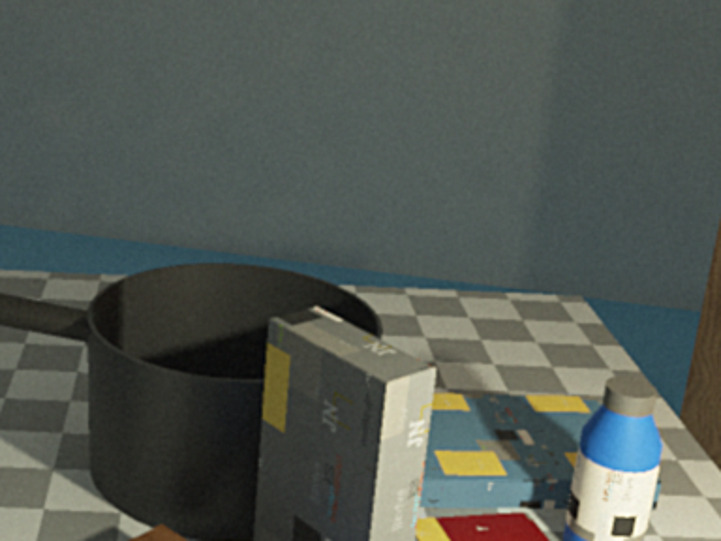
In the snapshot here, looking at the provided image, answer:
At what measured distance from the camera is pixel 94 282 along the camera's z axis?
3.656ft

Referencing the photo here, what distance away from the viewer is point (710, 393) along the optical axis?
3.986ft

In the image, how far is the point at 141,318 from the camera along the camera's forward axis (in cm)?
85.1

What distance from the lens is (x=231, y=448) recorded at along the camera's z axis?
0.708m

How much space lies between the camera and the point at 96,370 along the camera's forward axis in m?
0.740

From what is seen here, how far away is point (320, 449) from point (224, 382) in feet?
0.268

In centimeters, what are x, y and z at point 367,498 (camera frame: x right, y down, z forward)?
(0.3, 12.0, 62.2)

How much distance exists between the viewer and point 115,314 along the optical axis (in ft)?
2.699

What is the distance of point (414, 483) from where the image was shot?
63.7 cm

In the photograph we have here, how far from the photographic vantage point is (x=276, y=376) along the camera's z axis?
26.00 inches

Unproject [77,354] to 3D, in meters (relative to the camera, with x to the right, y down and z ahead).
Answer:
(-0.239, 0.071, 0.963)

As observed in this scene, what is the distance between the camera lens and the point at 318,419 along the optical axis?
640 mm

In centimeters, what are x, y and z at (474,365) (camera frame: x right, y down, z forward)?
(9.6, 8.2, 102.5)
